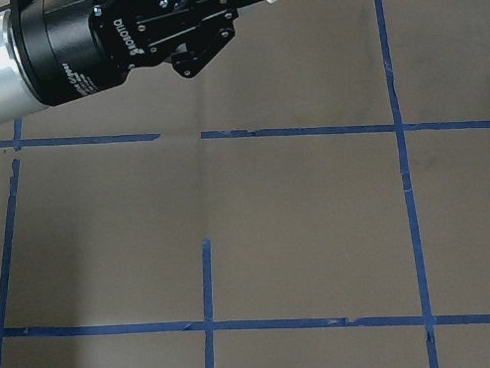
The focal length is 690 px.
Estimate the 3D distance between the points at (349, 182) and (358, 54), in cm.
18.3
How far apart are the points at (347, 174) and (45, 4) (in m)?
0.51
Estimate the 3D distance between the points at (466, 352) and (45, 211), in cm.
51.4
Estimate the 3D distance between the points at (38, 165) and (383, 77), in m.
0.46
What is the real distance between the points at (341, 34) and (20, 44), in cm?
57.6
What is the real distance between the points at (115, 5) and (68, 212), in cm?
44.7
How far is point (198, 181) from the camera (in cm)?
86.0
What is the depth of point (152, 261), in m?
0.82
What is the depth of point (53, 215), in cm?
85.0
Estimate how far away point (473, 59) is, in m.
0.91
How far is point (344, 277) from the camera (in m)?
0.80
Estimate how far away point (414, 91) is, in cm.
89.7
